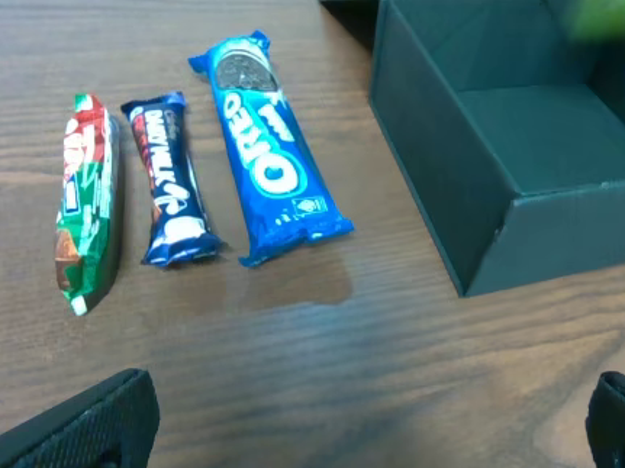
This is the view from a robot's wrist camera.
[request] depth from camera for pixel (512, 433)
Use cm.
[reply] Pixel (512, 433) sits about 20.3 centimetres away.
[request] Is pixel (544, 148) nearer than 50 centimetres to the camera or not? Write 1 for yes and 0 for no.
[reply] 1
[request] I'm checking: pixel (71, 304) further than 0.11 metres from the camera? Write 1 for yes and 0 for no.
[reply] 1
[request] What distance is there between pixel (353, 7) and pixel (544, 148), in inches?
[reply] 9.4 inches
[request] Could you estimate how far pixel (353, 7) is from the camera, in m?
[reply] Looks like 0.448 metres.
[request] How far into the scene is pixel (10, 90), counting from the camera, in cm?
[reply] It's 34.8 centimetres away.
